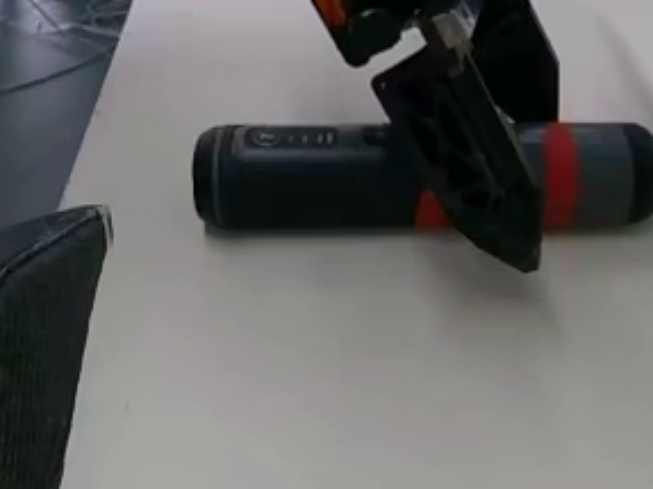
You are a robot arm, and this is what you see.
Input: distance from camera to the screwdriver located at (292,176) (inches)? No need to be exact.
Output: Approximately 12 in.
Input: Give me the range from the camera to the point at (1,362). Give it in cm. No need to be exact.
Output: 7 cm.
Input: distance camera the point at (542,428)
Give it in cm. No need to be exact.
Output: It's roughly 24 cm from the lens.
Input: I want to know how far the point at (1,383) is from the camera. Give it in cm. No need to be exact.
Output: Around 7 cm.
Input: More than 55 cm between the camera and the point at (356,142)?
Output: No.
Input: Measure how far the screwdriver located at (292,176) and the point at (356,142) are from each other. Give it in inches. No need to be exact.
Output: Best guess: 1 in.
